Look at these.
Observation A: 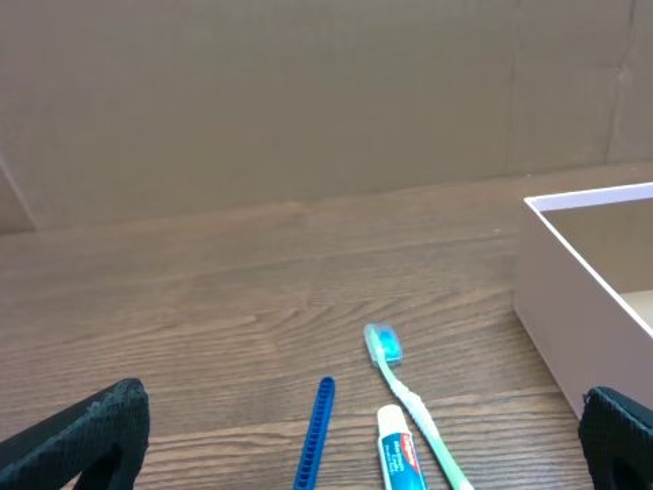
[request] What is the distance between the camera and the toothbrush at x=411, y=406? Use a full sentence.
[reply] Along the camera's viewing axis, the toothbrush at x=411, y=406 is 280 millimetres out.
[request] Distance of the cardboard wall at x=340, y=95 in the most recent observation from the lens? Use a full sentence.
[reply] The cardboard wall at x=340, y=95 in the most recent observation appears at a camera distance of 546 millimetres.
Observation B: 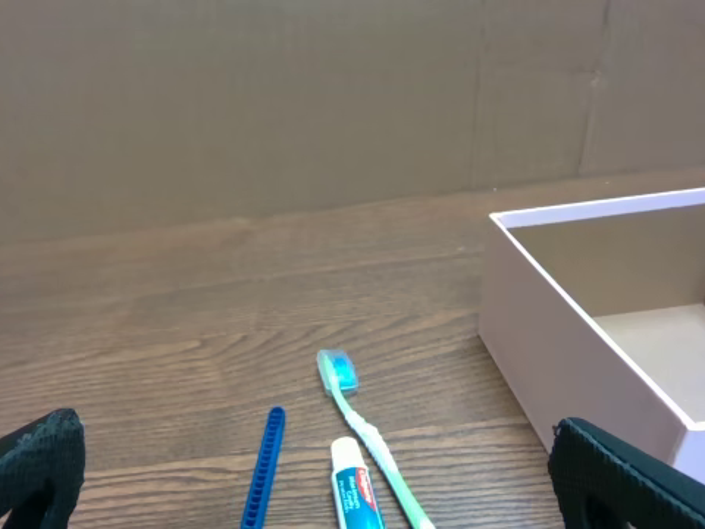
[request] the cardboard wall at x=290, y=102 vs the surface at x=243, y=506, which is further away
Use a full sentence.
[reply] Depth comparison of the cardboard wall at x=290, y=102 and the surface at x=243, y=506: the farther is the cardboard wall at x=290, y=102.
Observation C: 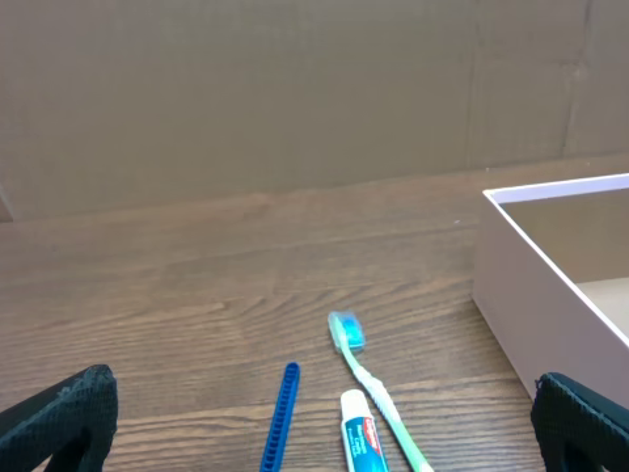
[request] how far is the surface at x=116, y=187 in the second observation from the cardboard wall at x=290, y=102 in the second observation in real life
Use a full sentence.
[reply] A straight line from the cardboard wall at x=290, y=102 in the second observation to the surface at x=116, y=187 in the second observation would be 233 millimetres long.
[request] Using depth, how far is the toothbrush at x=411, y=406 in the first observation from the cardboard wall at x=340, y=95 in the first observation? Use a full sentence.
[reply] The direct distance between the toothbrush at x=411, y=406 in the first observation and the cardboard wall at x=340, y=95 in the first observation works out to 394 millimetres.
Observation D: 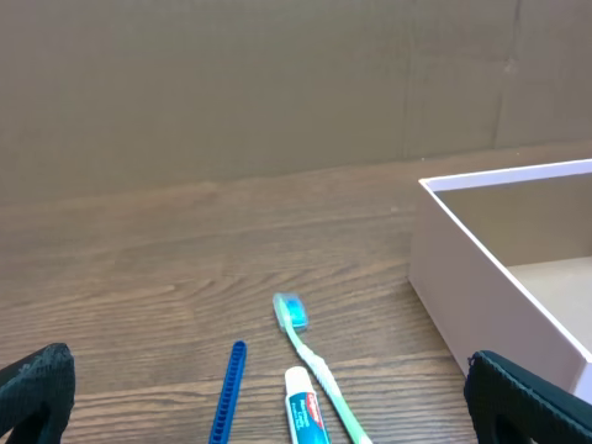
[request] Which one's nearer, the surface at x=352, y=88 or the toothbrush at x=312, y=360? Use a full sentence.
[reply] Checking the surface at x=352, y=88 against the toothbrush at x=312, y=360, the one with less depth is the toothbrush at x=312, y=360.
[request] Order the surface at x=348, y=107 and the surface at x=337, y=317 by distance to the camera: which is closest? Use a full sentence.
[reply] Of the surface at x=348, y=107 and the surface at x=337, y=317, the camera is closer to the surface at x=337, y=317.
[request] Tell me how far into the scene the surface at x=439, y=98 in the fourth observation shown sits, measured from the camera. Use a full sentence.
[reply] The estimated depth of the surface at x=439, y=98 in the fourth observation shown from the camera is 588 millimetres.
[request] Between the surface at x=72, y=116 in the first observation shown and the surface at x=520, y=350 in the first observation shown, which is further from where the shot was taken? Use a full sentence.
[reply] In terms of distance to the camera, between the surface at x=520, y=350 in the first observation shown and the surface at x=72, y=116 in the first observation shown the larger belongs to the surface at x=72, y=116 in the first observation shown.
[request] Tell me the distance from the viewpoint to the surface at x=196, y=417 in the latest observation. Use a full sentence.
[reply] The camera is separated from the surface at x=196, y=417 in the latest observation by 267 millimetres.
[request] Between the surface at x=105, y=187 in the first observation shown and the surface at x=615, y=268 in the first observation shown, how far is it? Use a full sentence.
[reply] The straight-line distance between the surface at x=615, y=268 in the first observation shown and the surface at x=105, y=187 in the first observation shown is 598 millimetres.
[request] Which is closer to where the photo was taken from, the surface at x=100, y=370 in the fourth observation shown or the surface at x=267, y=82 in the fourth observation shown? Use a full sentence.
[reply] Between the surface at x=100, y=370 in the fourth observation shown and the surface at x=267, y=82 in the fourth observation shown, the one that comes first in depth is the surface at x=100, y=370 in the fourth observation shown.
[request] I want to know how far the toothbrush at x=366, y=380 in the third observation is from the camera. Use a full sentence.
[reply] The distance between the camera and the toothbrush at x=366, y=380 in the third observation comes out to 290 millimetres.
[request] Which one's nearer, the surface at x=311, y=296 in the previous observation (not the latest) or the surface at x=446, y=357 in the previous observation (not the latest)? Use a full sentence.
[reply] For the surface at x=311, y=296 in the previous observation (not the latest) versus the surface at x=446, y=357 in the previous observation (not the latest), closer to the camera is the surface at x=446, y=357 in the previous observation (not the latest).
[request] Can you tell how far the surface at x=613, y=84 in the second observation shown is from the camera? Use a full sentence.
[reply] The surface at x=613, y=84 in the second observation shown is at a depth of 591 millimetres.
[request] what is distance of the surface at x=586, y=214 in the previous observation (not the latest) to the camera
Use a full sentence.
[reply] The photo places the surface at x=586, y=214 in the previous observation (not the latest) at a depth of 327 millimetres.
